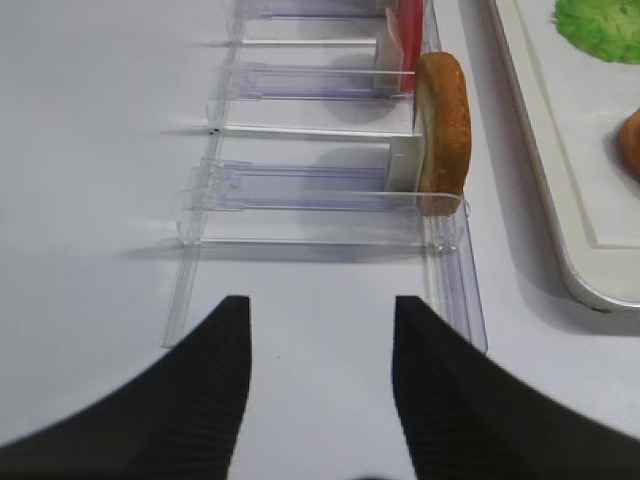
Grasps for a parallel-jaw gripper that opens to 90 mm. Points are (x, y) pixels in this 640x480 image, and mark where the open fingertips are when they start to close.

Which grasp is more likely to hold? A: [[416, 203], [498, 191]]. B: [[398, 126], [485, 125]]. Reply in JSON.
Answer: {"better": "B", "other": "misses"}

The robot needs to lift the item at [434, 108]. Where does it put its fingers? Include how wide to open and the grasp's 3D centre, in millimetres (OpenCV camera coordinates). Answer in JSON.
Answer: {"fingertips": [[405, 124], [473, 120]], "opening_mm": 40, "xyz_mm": [69, -55, 288]}

